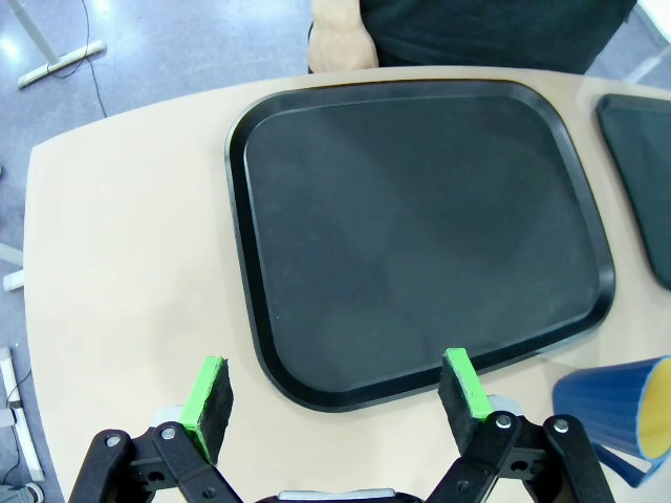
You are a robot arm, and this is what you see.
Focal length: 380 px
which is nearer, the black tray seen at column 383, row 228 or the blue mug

Closer: the blue mug

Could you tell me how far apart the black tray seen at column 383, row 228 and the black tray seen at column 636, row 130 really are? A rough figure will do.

Estimated: 0.40 metres.

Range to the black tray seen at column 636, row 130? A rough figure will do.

I'd say 0.37 metres.

